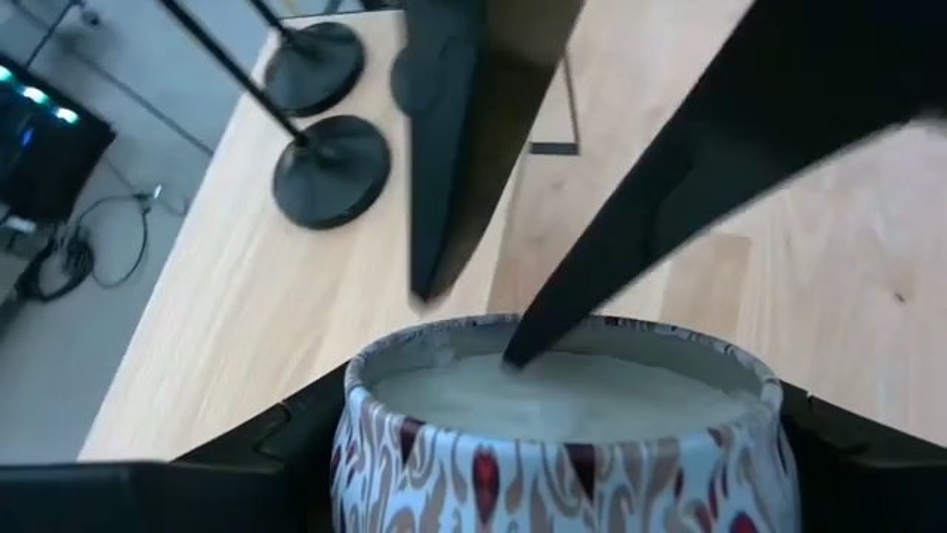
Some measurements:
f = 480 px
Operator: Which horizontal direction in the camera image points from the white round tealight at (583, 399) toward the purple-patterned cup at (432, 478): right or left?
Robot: left
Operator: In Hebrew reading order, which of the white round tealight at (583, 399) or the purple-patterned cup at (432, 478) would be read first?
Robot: the white round tealight
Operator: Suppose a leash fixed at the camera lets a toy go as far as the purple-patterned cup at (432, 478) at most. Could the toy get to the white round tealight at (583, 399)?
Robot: no
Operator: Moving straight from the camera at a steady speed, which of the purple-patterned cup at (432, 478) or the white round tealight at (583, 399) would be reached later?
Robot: the white round tealight
